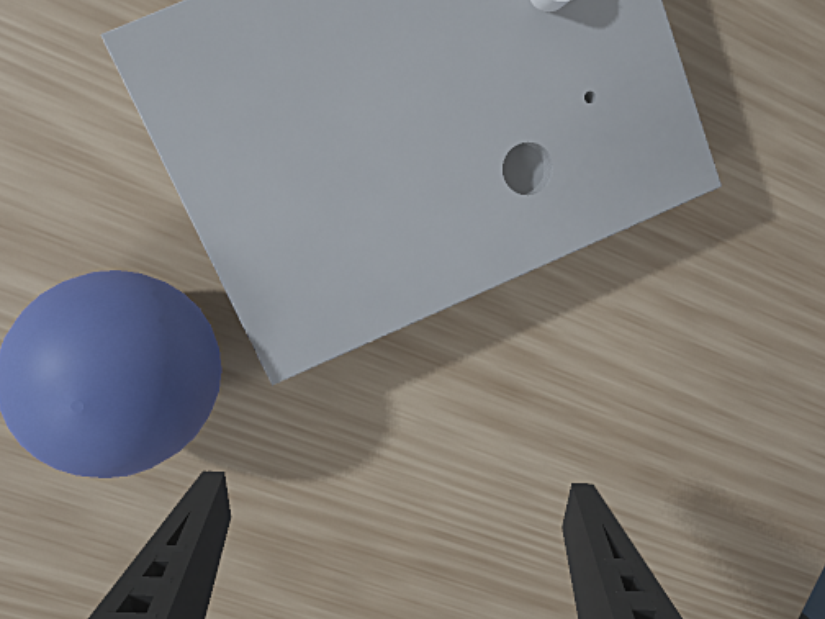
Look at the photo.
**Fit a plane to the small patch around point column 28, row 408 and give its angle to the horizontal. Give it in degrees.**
25°

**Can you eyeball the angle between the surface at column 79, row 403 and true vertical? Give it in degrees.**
87°

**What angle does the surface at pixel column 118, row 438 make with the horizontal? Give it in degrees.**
25°

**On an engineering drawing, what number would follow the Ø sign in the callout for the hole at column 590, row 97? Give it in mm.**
4 mm

